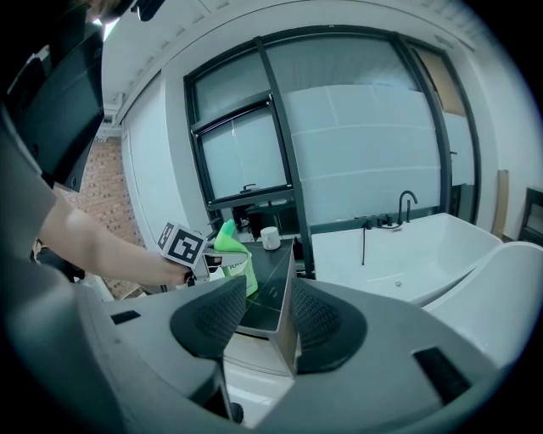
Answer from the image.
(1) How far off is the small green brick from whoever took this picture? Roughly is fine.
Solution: I'd need a view that shows the small green brick, and this one doesn't.
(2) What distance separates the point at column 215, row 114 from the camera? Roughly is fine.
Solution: about 946 mm
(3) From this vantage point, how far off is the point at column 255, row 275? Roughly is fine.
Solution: about 442 mm
